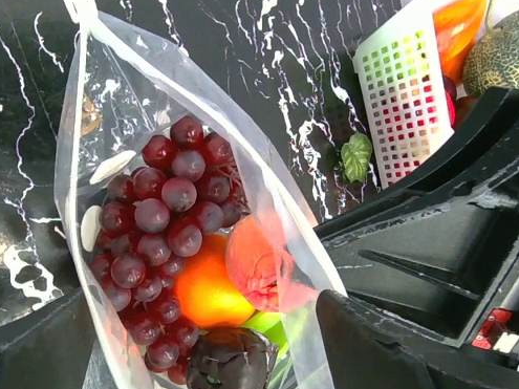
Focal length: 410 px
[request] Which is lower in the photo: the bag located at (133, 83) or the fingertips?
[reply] the fingertips
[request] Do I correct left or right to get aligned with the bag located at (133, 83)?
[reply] left
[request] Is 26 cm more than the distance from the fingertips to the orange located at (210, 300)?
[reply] yes
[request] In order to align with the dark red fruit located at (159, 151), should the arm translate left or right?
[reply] left
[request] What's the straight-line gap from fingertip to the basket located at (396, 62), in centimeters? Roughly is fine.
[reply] approximately 40 cm
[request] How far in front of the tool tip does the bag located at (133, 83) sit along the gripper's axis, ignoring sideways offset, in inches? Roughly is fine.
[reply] approximately 9 in
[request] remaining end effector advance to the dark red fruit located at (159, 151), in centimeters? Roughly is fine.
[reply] approximately 13 cm
